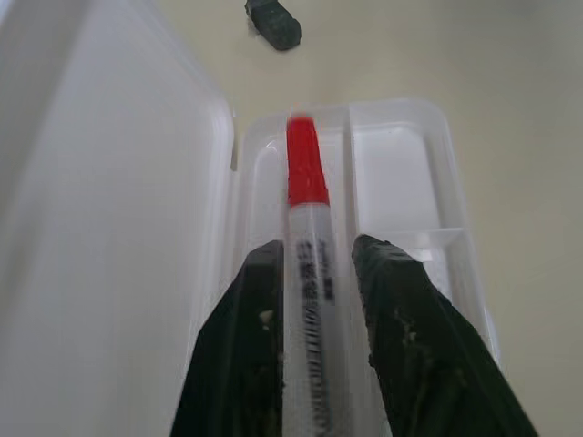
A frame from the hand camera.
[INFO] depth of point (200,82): 17 cm
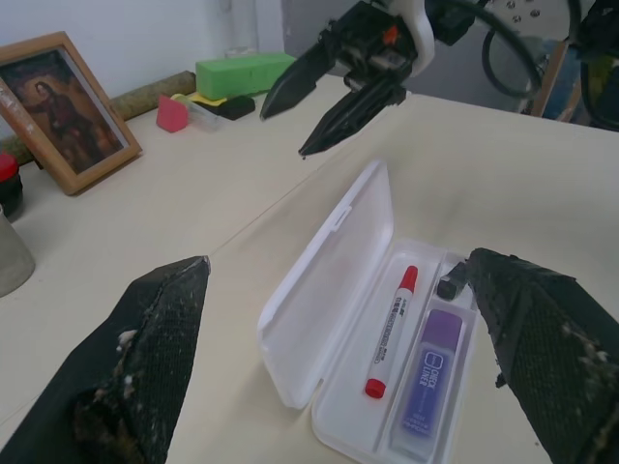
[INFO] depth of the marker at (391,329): 31 cm
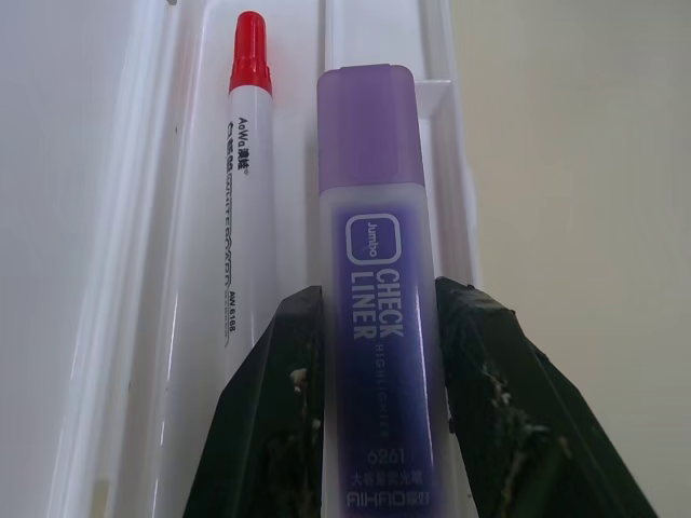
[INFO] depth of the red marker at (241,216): 13 cm
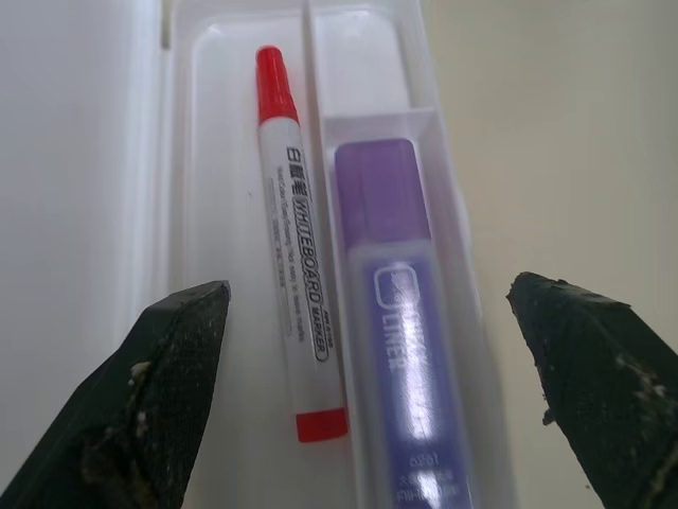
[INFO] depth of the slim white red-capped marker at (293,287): 13 cm
